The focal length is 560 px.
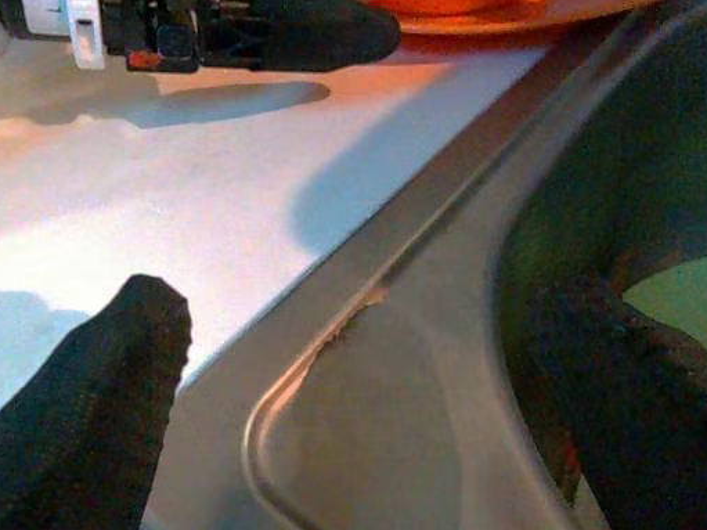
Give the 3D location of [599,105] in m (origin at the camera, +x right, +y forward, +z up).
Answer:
(0.104, 0.238, 0.067)

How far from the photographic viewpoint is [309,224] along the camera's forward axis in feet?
0.618

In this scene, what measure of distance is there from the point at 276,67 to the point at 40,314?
12.2 centimetres

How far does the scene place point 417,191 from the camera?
0.192m

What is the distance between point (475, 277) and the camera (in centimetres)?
16.6

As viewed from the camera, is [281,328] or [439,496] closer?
[439,496]

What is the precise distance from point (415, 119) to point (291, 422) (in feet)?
0.472

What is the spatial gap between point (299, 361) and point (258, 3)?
129 millimetres

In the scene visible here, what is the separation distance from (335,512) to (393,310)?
0.188ft

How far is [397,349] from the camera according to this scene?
0.147 meters

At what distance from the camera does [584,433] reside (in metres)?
0.088

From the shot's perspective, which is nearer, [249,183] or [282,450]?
[282,450]

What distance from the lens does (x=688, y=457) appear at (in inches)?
2.76

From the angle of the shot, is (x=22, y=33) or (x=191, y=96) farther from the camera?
(x=191, y=96)

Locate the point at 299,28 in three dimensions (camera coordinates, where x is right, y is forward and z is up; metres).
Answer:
(-0.020, 0.201, 0.087)

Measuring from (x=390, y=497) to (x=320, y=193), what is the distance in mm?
113

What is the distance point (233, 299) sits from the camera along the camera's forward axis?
16.7 centimetres

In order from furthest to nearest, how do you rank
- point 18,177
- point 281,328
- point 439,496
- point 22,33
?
1. point 18,177
2. point 22,33
3. point 281,328
4. point 439,496

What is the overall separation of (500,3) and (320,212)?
151mm

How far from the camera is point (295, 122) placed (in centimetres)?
23.4

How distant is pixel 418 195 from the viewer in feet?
0.623

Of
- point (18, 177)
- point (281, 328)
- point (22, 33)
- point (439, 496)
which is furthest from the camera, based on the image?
point (18, 177)

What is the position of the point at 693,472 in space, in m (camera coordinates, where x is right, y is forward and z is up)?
(0.041, 0.069, -0.025)
